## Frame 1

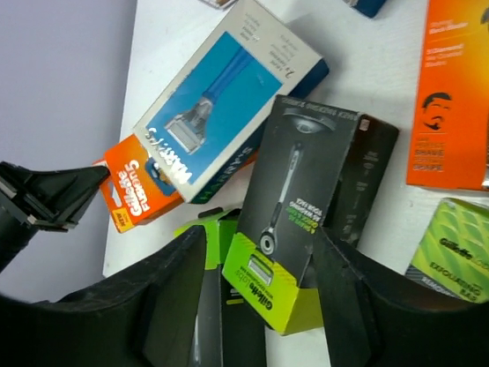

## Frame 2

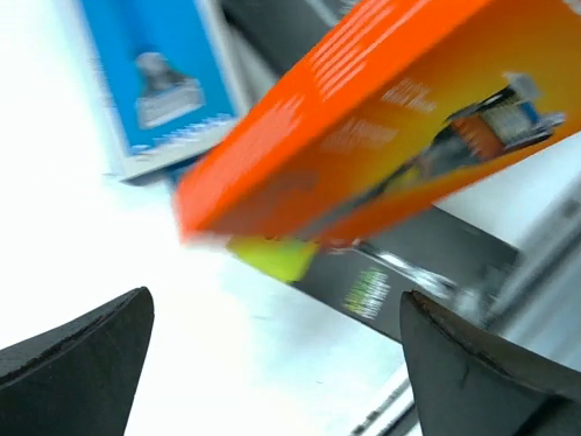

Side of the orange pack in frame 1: left.
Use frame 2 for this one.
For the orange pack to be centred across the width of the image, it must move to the left.
